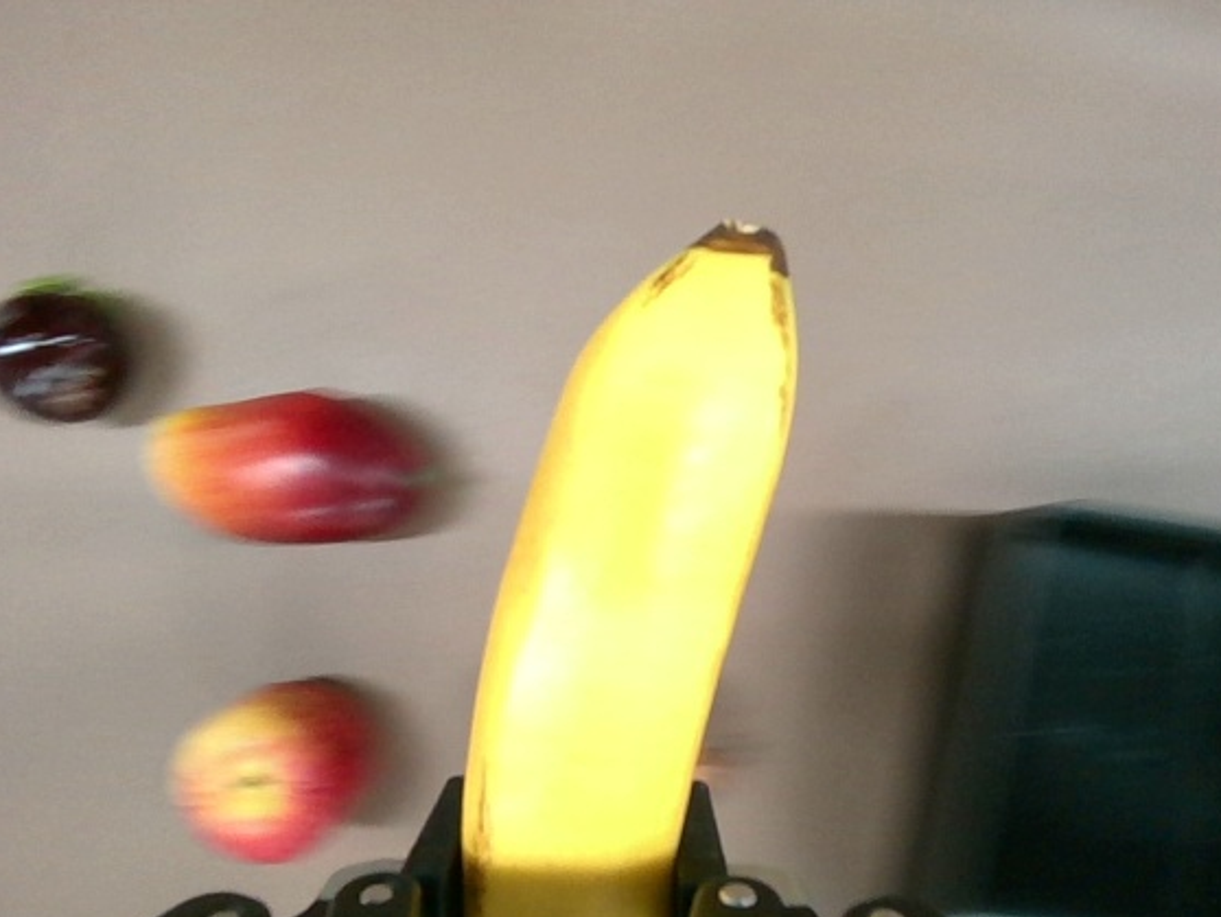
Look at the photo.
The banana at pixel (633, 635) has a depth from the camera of 12 cm.
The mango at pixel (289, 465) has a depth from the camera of 34 cm.
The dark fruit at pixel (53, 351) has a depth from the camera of 36 cm.
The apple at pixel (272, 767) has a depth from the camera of 35 cm.
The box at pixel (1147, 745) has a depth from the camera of 37 cm.
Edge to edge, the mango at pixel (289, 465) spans 6 cm.
